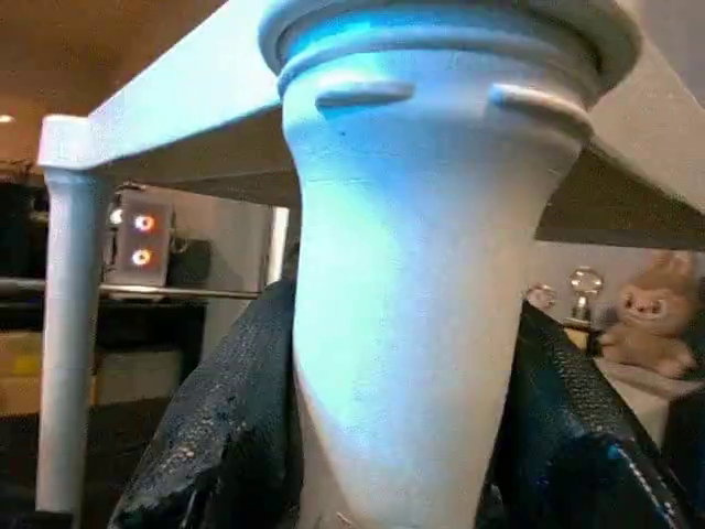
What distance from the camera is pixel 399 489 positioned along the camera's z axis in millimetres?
71

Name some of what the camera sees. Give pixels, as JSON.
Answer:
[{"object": "tabletop", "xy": [165, 100]}]
